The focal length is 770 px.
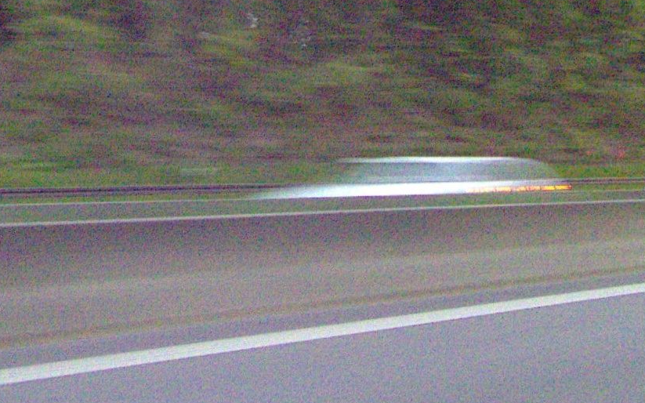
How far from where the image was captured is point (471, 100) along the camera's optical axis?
4874 centimetres

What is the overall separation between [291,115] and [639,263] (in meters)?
31.1

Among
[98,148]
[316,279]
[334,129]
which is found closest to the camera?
[316,279]

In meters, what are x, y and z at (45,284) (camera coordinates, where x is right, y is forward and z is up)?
(-2.05, 5.55, -0.60)

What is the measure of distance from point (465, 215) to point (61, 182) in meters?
22.0

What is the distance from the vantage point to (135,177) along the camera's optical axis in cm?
2998

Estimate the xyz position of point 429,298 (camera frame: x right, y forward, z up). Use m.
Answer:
(0.99, 7.72, -0.88)

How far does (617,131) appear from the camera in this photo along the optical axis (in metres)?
58.9

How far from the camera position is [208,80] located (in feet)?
134

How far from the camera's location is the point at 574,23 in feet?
224

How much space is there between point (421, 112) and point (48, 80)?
898 inches

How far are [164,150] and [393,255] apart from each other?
84.1ft

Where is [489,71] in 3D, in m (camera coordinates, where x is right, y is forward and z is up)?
(11.05, 53.78, 8.47)

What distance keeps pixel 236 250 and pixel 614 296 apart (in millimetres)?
4080

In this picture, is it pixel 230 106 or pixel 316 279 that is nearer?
pixel 316 279

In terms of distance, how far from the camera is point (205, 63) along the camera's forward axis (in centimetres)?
4245

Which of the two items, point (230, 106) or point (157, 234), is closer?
point (157, 234)

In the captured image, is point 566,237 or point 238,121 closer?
point 566,237

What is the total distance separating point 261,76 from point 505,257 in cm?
3199

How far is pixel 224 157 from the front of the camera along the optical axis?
33.7 metres

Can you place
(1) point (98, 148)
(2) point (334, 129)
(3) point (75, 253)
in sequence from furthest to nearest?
(2) point (334, 129), (1) point (98, 148), (3) point (75, 253)

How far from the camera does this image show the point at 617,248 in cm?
996

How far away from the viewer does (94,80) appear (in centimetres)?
3449
